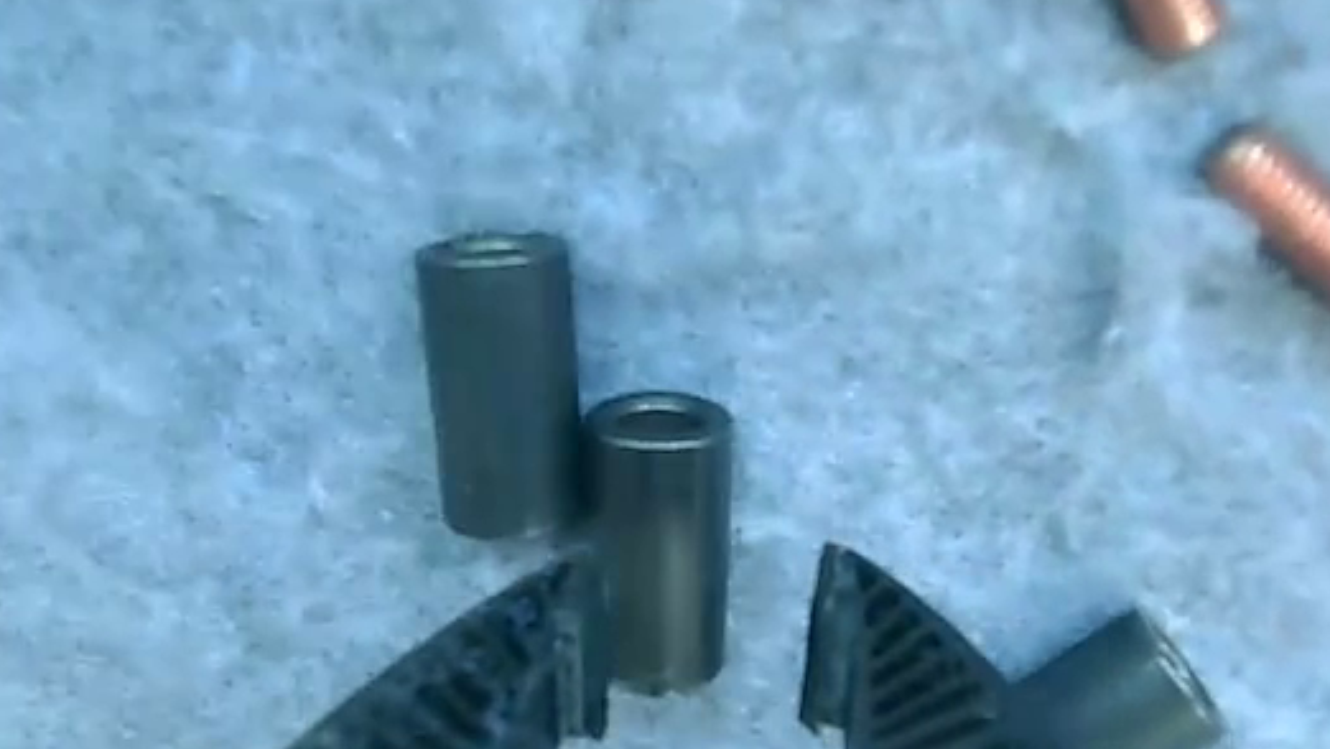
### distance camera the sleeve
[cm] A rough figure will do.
14 cm.

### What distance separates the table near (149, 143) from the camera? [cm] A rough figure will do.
14 cm.

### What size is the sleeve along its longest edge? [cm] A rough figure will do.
4 cm.

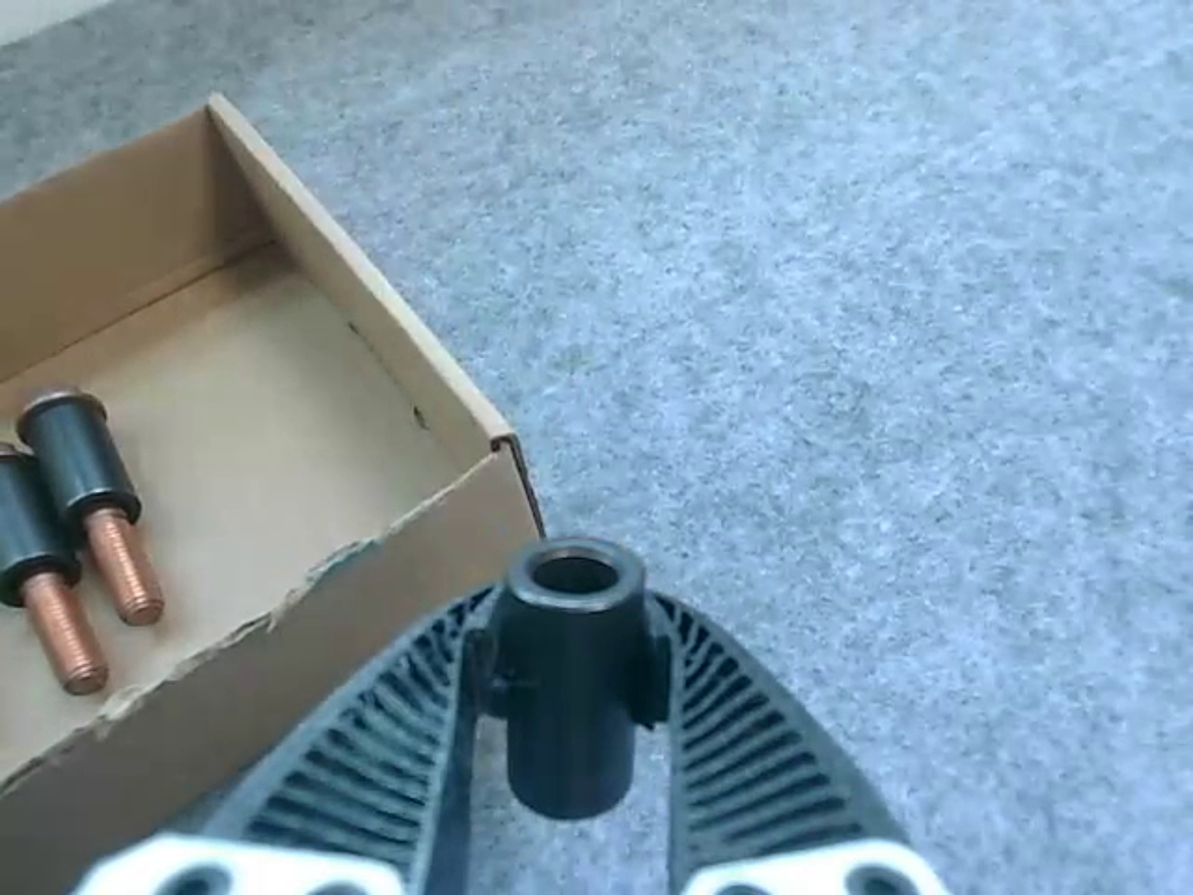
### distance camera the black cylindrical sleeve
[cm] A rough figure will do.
12 cm.

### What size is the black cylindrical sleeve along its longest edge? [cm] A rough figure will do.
4 cm.

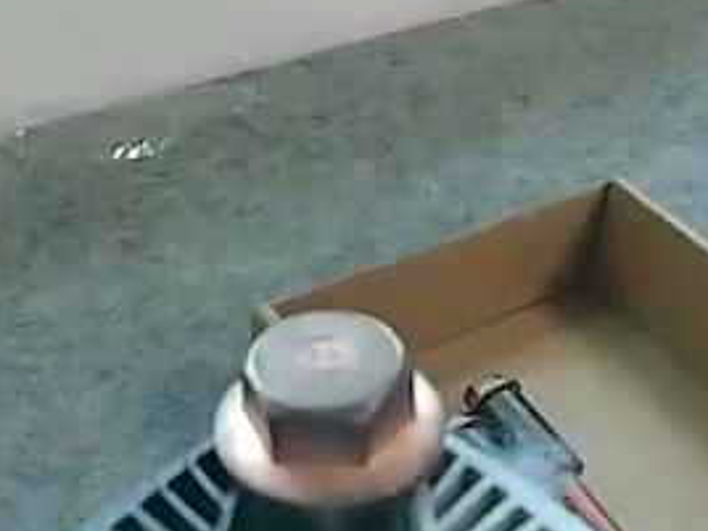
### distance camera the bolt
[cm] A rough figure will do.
11 cm.

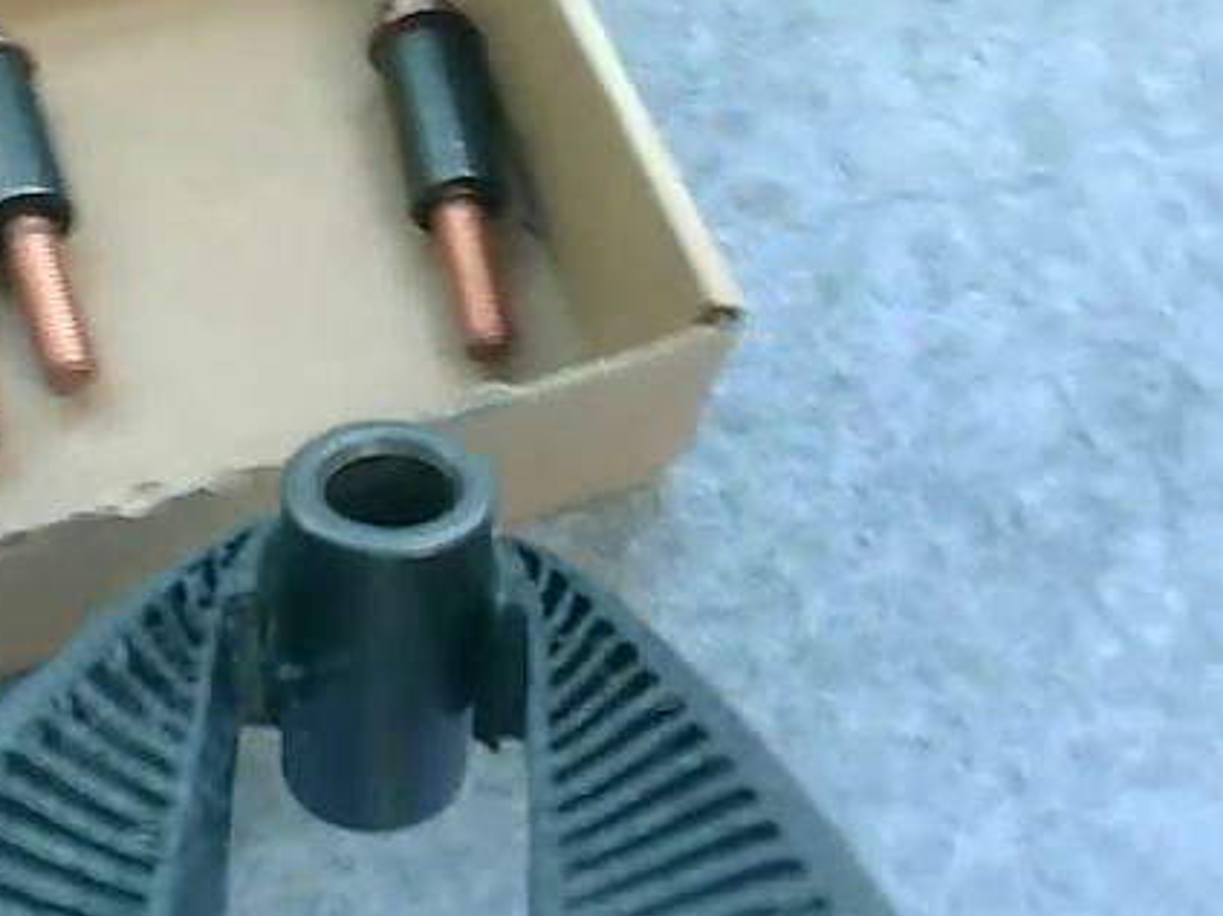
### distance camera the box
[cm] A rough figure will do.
19 cm.

